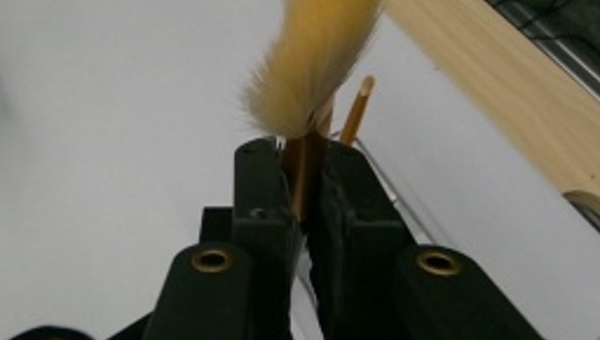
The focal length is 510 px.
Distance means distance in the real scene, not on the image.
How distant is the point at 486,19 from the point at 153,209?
0.328 m

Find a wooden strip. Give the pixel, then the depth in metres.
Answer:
[498, 59], 0.441 metres

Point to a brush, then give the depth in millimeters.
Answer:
(317, 55), 84 millimeters

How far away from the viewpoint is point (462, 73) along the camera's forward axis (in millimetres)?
434

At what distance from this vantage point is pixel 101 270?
0.328 meters

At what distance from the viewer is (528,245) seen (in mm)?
347

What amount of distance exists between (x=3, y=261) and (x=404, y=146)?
29.0 cm

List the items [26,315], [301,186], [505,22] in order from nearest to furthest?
[301,186]
[26,315]
[505,22]

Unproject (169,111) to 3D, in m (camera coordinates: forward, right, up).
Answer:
(0.386, -0.101, 0.046)

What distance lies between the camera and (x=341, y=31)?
84 millimetres

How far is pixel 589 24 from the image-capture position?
1305 millimetres

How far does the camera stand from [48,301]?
0.318 m

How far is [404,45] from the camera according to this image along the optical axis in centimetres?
41.9

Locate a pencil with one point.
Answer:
(357, 109)

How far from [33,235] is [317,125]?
312 mm

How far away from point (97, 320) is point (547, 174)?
330 mm

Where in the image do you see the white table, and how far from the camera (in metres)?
[38,94], 0.391 metres

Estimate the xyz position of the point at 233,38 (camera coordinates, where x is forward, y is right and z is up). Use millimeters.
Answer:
(419, -57, 110)

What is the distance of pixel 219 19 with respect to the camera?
0.428 m

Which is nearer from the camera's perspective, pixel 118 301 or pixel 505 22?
pixel 118 301

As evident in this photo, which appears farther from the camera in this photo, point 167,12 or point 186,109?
point 167,12
